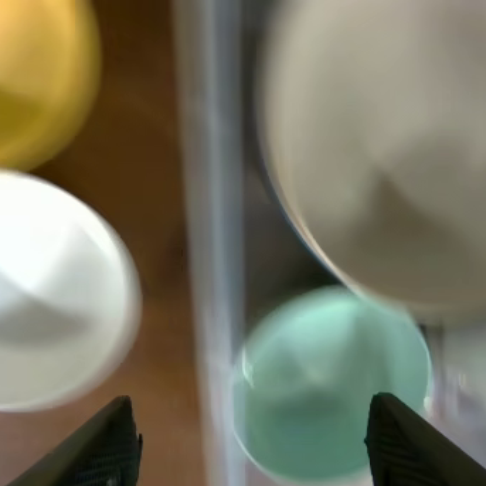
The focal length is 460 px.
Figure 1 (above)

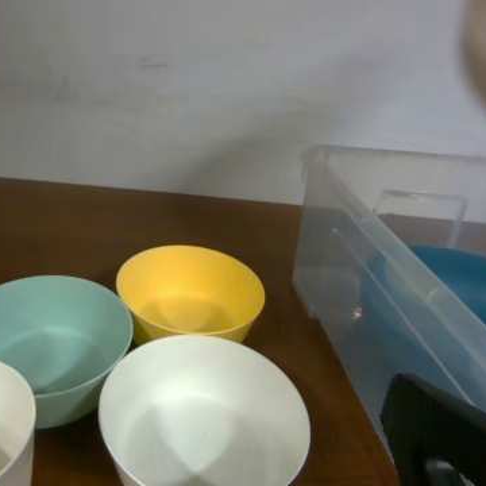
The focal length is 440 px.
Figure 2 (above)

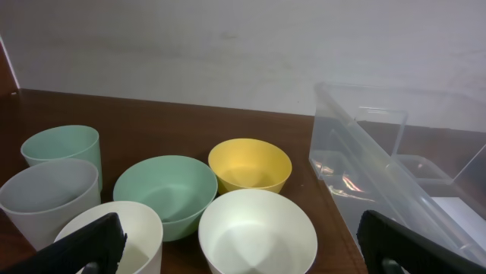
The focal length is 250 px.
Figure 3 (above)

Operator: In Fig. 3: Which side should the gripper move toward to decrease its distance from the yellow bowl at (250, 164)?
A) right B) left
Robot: A
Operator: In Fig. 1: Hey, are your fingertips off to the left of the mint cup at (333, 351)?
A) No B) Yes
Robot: B
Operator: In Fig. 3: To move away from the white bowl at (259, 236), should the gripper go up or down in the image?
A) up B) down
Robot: A
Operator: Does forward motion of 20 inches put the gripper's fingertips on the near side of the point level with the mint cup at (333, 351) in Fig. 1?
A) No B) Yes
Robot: A
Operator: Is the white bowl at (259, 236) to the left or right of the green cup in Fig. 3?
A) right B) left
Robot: A
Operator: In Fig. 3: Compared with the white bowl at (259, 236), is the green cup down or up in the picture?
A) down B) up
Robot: B
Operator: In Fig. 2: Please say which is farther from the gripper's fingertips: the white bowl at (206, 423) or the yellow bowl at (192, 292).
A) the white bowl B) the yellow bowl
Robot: B
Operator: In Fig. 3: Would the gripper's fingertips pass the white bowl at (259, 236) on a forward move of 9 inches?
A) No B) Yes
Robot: B
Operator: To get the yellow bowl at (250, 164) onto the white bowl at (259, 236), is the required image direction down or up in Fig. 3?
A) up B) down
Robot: B
